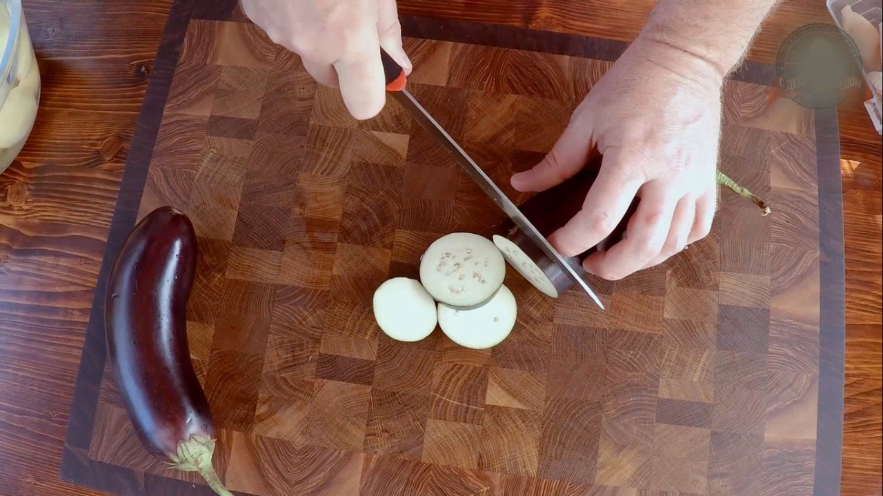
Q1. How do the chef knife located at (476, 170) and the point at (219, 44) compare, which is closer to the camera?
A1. The chef knife located at (476, 170).

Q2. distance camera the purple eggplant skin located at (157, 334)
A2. 55.3 centimetres.

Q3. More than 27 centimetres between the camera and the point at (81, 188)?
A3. Yes.

